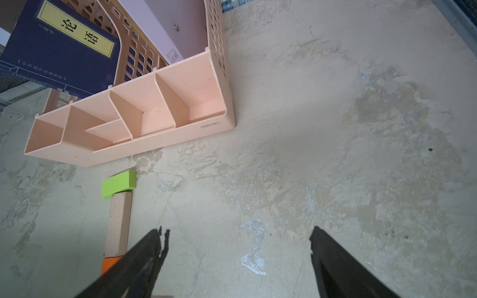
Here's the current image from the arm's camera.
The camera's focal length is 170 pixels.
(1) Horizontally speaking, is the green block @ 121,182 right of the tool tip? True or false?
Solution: False
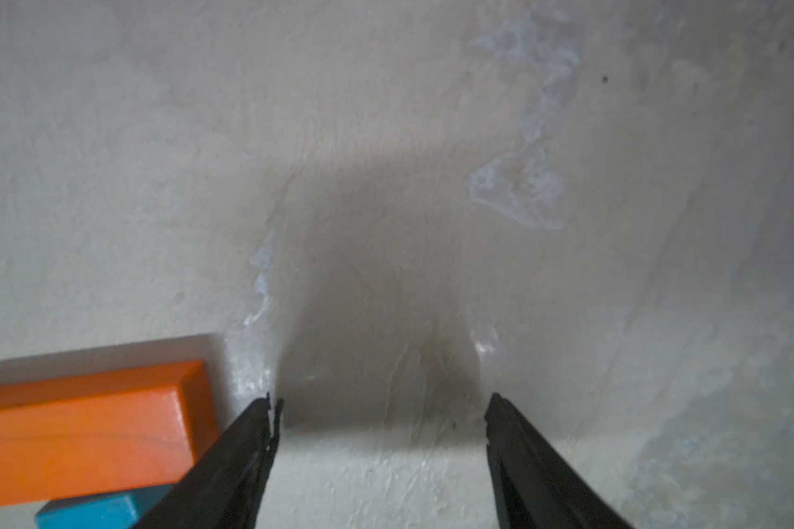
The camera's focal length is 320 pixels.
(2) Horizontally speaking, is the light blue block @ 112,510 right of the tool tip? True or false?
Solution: False
